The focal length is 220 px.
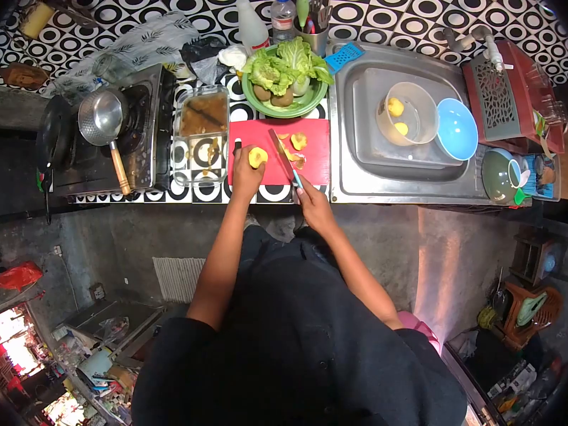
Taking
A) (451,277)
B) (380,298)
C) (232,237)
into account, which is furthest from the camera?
(451,277)

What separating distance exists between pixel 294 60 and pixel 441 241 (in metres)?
1.643

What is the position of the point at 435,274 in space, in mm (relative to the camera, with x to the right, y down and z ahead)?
(1253, 514, 1438)

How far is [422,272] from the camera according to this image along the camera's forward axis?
1.443 metres

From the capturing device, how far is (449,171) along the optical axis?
57.9cm

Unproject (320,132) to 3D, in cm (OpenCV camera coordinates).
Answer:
(9.9, -21.9, 56.1)

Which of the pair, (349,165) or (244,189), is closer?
(244,189)

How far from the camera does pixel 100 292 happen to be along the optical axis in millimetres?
1553

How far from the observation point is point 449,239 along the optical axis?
1.369m

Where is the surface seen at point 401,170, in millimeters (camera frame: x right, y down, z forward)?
(365, -130, 598)

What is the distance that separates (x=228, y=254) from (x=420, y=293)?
5.670 feet

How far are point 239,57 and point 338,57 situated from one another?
0.290 meters

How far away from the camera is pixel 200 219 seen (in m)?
1.479

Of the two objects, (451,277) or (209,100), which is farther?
(451,277)

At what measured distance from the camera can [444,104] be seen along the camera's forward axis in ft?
1.416

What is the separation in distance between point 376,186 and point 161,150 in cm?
65.0

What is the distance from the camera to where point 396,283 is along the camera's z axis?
144.3cm

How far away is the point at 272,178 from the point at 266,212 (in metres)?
0.881

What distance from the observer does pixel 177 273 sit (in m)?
1.543

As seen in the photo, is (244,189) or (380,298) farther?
(244,189)

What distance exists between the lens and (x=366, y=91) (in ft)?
1.675

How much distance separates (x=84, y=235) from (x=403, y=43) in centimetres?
291.9

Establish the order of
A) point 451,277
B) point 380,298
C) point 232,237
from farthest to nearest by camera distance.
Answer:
1. point 451,277
2. point 232,237
3. point 380,298
